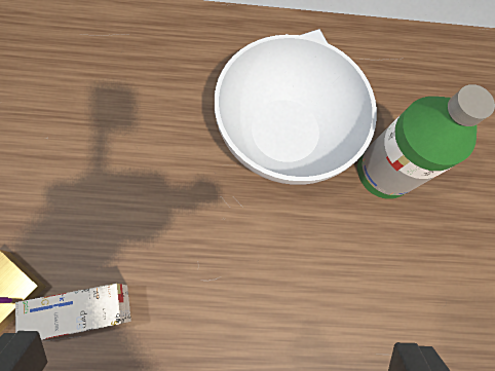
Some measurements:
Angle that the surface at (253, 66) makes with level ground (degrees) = 64 degrees
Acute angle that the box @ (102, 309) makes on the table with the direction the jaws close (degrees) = 13 degrees
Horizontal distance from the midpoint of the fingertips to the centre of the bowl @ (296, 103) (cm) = 22.7 centimetres
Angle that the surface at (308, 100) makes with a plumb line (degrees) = 54 degrees
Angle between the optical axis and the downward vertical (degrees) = 19 degrees
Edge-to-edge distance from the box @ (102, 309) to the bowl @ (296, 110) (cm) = 16.5 centimetres
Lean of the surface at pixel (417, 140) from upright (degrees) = 34 degrees
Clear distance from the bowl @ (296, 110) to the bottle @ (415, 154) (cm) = 1.0 centimetres
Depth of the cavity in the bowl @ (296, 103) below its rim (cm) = 6.1 centimetres
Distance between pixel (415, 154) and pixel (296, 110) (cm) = 16.4 centimetres
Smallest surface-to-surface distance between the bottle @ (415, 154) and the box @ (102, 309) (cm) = 28.6 centimetres
